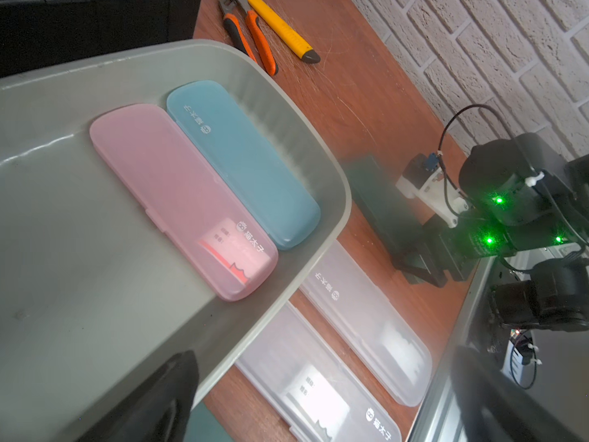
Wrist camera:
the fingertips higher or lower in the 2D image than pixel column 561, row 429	Higher.
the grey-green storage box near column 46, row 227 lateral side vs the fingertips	Left.
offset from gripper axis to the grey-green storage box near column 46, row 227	Left by 23.2 centimetres, then down by 3.0 centimetres.
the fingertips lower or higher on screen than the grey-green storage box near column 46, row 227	Lower.
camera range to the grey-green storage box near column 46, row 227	22.6 centimetres.
